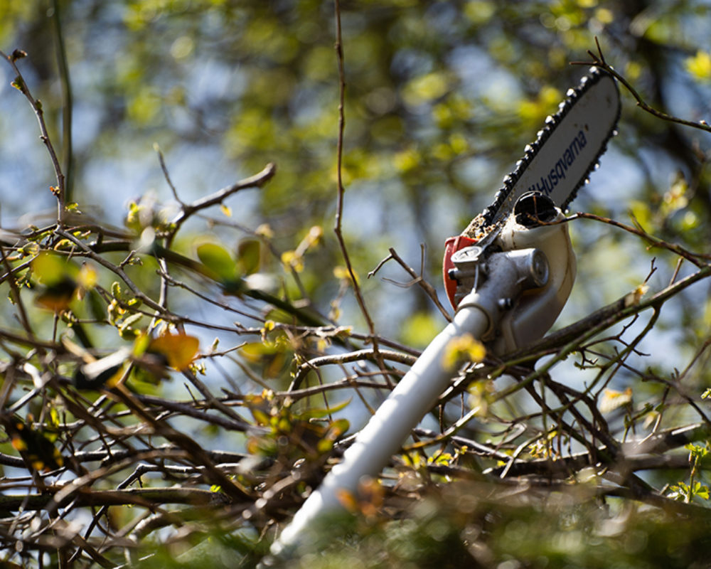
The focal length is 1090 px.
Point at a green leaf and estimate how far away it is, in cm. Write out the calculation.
Position in the image: (217, 262)
Edge pixels: (200, 245), (234, 279)
Span in pixels = √((234 - 200)² + (279 - 245)²) = 48 px
Physical span ≈ 4.9 cm
Depth = focal length × physical span / span in pixels = 1090 × 4.9 / 48 = 111.3 cm
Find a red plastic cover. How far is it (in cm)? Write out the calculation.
Position in the image: (449, 264)
Edge pixels: (449, 303), (458, 235)
Span in pixels = √((458 - 449)² + (303 - 235)²) = 69 px
Physical span ≈ 7.6 cm
Depth = focal length × physical span / span in pixels = 1090 × 7.6 / 69 = 120.1 cm
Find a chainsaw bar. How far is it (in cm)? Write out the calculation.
Position in the image: (551, 161)
Edge pixels: (444, 285), (617, 89)
Span in pixels = √((617 - 444)² + (285 - 89)²) = 261 px
Physical span ≈ 33.9 cm
Depth = focal length × physical span / span in pixels = 1090 × 33.9 / 261 = 141.6 cm
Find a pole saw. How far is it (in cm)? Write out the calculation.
Position in the image: (487, 285)
Edge pixels: (266, 562), (618, 93)
Span in pixels = √((618 - 266)² + (562 - 93)²) = 586 px
Physical span ≈ 62.7 cm
Depth = focal length × physical span / span in pixels = 1090 × 62.7 / 586 = 116.6 cm
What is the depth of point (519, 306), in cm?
115.6
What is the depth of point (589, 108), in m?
1.497
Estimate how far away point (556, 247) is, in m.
1.196
